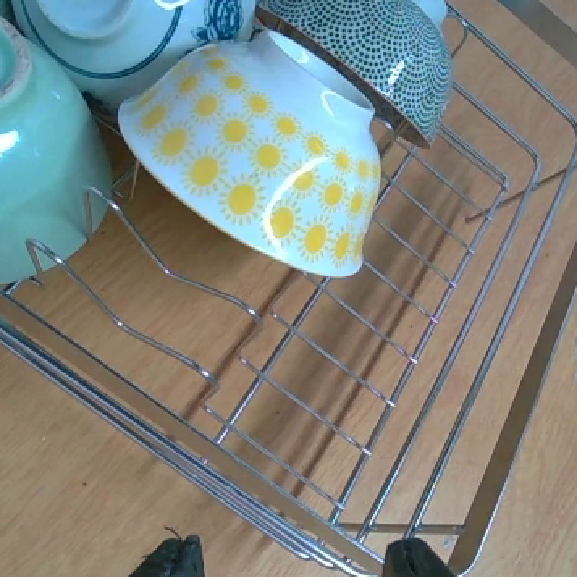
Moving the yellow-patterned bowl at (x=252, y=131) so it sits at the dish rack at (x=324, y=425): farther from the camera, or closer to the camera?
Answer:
farther
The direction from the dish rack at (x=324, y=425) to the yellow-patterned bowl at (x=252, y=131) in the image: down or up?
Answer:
up
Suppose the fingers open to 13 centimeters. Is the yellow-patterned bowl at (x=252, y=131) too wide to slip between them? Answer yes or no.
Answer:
no
